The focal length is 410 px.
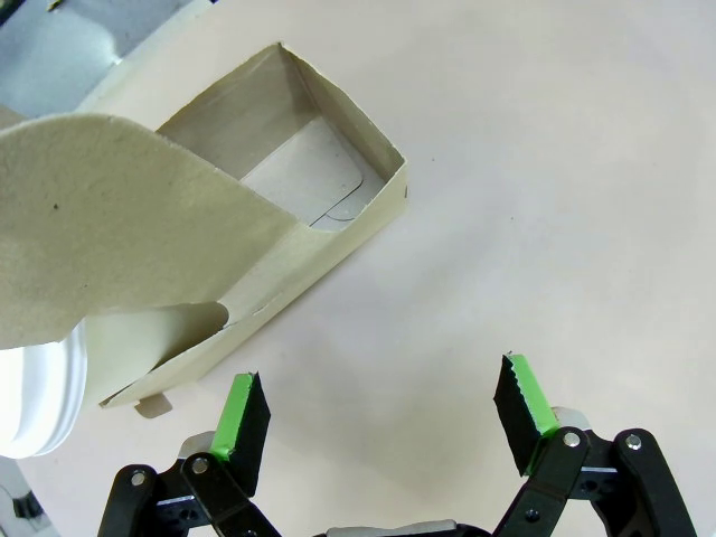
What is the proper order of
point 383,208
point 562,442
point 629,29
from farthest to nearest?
point 629,29 → point 383,208 → point 562,442

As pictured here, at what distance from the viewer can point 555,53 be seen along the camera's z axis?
23.5cm

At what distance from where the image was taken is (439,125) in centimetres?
24.3

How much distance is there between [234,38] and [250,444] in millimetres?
292

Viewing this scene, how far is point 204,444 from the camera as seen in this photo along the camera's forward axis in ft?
0.33

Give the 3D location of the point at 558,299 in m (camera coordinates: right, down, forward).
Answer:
(0.122, 0.015, 0.226)

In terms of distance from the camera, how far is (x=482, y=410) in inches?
9.00

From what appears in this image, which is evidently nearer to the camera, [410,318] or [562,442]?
[562,442]

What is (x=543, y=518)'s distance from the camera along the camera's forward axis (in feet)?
0.22

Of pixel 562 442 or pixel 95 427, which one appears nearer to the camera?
pixel 562 442

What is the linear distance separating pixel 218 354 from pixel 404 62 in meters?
0.22

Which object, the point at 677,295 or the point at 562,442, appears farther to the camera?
the point at 677,295

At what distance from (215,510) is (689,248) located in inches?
11.93

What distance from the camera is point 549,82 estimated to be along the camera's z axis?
234 millimetres

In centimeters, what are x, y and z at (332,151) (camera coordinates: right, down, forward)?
(-1.6, -7.9, 25.2)

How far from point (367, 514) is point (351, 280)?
6.05 inches

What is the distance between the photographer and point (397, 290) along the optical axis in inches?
9.47

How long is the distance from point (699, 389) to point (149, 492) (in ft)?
1.05

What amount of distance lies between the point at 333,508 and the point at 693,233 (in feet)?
1.02

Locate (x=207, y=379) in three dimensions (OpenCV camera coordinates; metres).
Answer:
(-0.101, 0.071, 0.255)

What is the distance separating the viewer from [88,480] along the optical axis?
26.7 cm

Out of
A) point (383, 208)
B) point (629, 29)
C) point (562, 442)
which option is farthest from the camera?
point (629, 29)

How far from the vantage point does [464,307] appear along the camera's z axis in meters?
0.23
